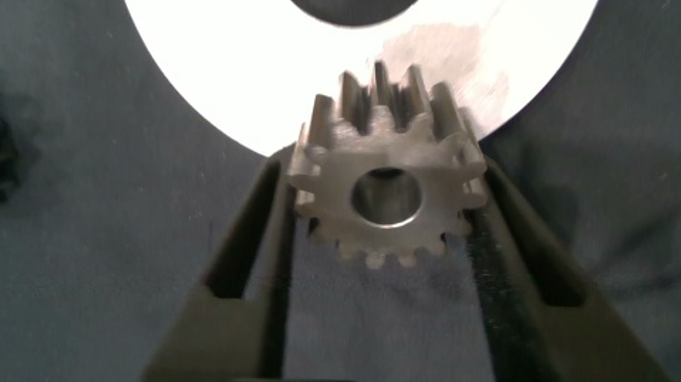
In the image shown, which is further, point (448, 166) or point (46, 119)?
point (46, 119)

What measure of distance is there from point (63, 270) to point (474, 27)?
0.166m

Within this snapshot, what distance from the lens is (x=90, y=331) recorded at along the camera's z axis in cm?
17.9

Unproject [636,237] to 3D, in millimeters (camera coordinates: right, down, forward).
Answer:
(99, 16, 154)

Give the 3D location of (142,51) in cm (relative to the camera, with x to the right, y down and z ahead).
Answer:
(-6.2, -4.4, 14.2)

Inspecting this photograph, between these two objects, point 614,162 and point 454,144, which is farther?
point 614,162

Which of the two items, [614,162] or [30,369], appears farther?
[30,369]

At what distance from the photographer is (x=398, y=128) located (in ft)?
0.316

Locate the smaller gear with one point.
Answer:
(381, 193)

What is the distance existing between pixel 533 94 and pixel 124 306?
0.530 ft

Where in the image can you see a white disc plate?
[196,67]

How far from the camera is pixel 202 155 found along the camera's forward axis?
0.153 m

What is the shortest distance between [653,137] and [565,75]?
0.035m

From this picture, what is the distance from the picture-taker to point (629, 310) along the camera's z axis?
0.164m

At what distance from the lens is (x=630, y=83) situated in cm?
13.8

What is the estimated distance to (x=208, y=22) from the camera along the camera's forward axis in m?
0.134

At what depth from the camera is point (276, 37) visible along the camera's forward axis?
135 mm

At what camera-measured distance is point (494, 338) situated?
0.092m
